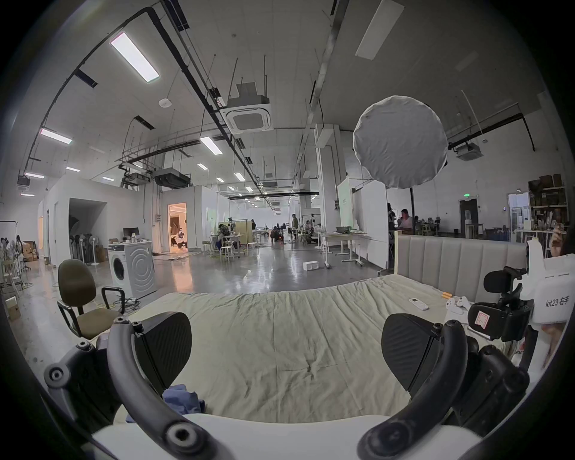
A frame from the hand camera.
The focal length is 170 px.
Operator: Between the spot at pixel (247, 96) and the spot at pixel (285, 191), how far is it? [cm]
Robot: 591 centimetres
Operator: Depth check: which is nearer the camera, the spot at pixel (247, 96) or the spot at pixel (356, 133)?
Robot: The spot at pixel (356, 133)
Operator: What's the camera's distance to the spot at pixel (173, 104)? [cm]
Robot: 374 centimetres
Operator: Which is farther away in this picture, the spot at pixel (307, 293) or the spot at pixel (276, 102)?
Robot: The spot at pixel (276, 102)
Operator: What's the distance from my viewpoint to the spot at pixel (285, 191)? [cm]
Robot: 850 centimetres
